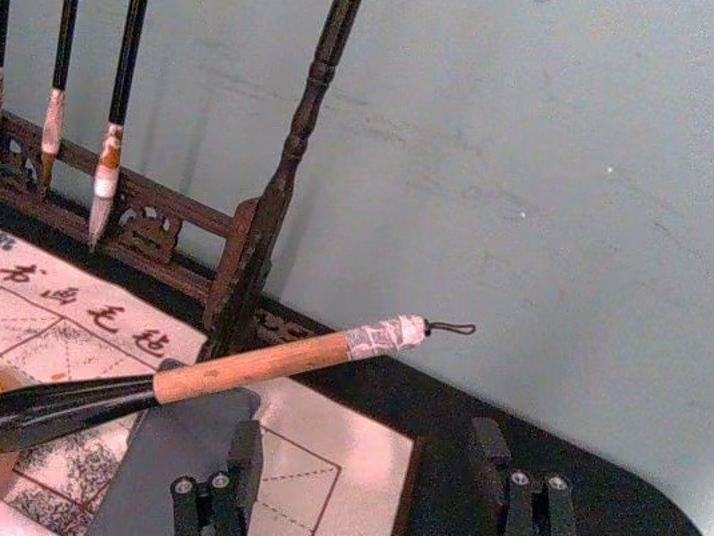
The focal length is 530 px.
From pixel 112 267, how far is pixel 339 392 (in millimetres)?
200

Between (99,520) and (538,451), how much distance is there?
33.4cm

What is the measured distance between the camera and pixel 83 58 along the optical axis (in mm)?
434

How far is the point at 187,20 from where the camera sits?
0.401 meters

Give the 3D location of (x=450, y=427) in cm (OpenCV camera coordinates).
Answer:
(7.0, 12.0, 39.6)

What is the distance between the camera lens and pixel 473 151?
15.09 inches

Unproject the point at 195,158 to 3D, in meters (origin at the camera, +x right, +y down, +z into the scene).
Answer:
(-0.137, -0.093, 0.441)

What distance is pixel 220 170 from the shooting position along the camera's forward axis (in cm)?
43.8

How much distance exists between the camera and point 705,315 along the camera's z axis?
15.13 inches

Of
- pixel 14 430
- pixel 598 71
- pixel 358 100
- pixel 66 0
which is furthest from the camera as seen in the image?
pixel 358 100

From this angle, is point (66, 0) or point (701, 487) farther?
point (701, 487)

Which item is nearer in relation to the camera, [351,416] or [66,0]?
[66,0]

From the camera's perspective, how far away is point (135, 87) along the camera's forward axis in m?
0.432

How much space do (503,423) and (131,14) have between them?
1.267 feet

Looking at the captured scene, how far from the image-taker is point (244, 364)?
21.5cm

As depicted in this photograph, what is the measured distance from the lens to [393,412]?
386 millimetres

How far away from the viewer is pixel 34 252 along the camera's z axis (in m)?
0.386

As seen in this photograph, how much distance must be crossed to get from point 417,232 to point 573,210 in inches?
4.50

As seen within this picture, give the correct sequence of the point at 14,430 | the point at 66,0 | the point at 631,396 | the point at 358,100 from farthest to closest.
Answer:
the point at 631,396 → the point at 358,100 → the point at 66,0 → the point at 14,430

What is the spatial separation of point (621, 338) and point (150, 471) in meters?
0.349

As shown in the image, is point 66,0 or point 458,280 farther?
point 458,280

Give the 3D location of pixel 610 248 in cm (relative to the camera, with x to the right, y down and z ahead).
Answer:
(18.3, -1.4, 38.4)

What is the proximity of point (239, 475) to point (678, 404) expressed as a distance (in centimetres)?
39.5
